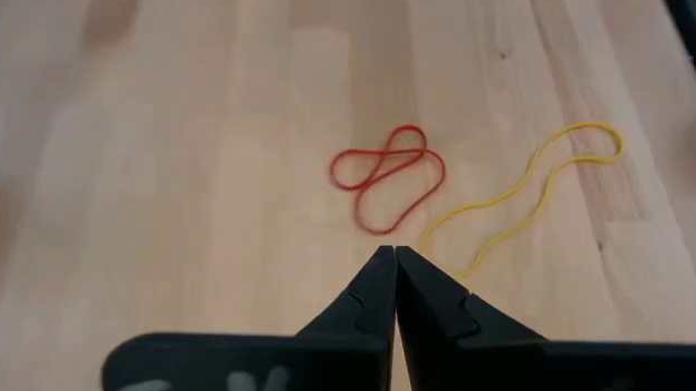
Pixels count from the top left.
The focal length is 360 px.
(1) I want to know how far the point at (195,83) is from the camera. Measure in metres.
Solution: 0.28 m.
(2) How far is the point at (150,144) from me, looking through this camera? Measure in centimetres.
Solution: 26 cm.
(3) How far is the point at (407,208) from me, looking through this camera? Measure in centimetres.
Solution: 22 cm.
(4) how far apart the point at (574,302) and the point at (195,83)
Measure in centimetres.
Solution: 30 cm.
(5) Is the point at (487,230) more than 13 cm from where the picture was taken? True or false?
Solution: True.
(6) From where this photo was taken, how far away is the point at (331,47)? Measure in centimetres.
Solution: 28 cm.
